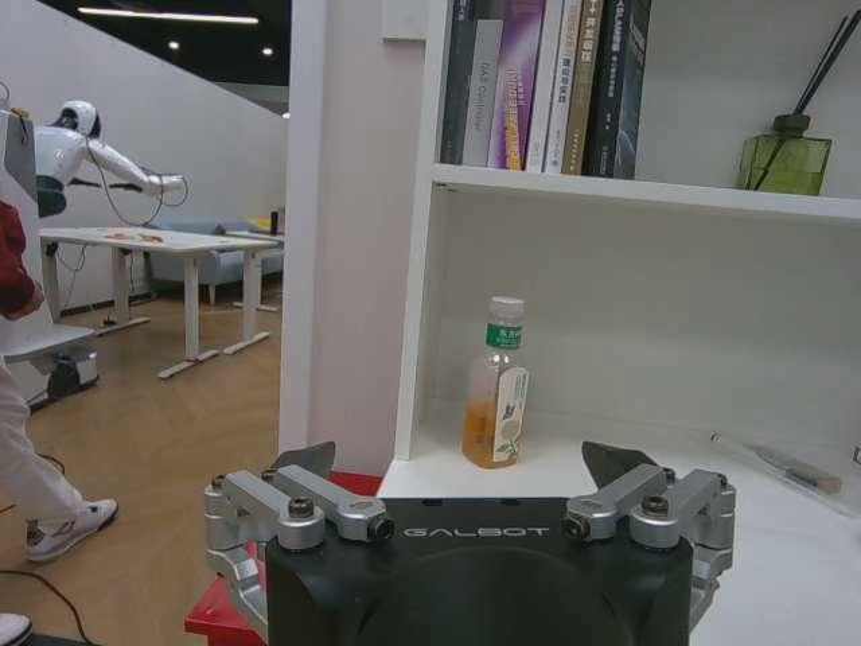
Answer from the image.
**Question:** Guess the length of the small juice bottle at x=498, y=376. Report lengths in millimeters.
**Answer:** 204 mm

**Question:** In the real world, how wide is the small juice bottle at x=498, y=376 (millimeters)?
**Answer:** 70 mm

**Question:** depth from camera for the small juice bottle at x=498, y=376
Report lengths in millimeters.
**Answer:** 613 mm

